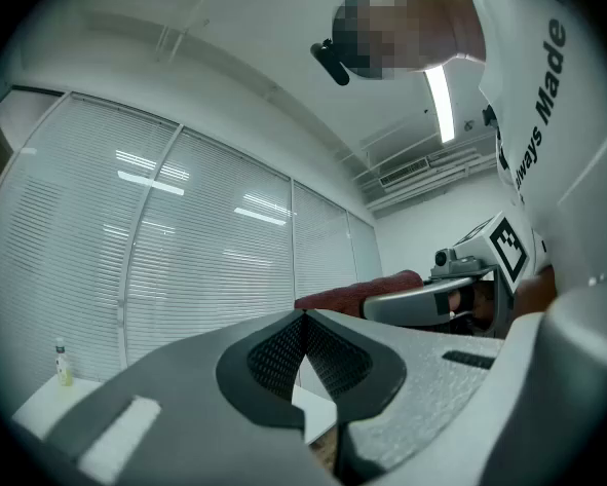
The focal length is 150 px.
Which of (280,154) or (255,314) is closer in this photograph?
(255,314)

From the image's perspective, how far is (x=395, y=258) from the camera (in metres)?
2.709

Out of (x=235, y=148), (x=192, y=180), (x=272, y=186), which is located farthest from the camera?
(x=272, y=186)

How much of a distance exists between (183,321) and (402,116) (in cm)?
335.1

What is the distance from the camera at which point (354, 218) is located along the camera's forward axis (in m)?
2.449

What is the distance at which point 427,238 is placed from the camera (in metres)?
2.413

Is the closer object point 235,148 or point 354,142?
point 235,148

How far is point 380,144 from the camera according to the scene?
224.6 cm

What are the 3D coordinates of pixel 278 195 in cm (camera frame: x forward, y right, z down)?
(137.8, -22.8, -43.4)

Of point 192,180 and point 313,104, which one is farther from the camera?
point 313,104

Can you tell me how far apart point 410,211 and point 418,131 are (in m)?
1.520

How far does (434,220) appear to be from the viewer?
237.8cm

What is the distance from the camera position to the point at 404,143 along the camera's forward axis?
7.103 feet

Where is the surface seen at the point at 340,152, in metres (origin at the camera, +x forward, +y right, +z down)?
(2.491, 0.659, -1.625)

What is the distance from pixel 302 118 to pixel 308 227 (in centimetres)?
172.4

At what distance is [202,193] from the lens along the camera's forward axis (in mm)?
901

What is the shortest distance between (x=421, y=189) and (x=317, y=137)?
2054mm

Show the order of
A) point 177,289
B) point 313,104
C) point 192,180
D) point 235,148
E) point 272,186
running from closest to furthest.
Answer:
point 177,289
point 192,180
point 235,148
point 272,186
point 313,104

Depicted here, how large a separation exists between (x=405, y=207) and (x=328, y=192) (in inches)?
75.66

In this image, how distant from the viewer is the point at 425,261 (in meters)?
2.367

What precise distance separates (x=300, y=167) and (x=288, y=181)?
0.345m

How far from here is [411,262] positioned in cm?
251.7

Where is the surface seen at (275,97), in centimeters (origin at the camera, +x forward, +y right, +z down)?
(158.9, -38.9, -195.3)
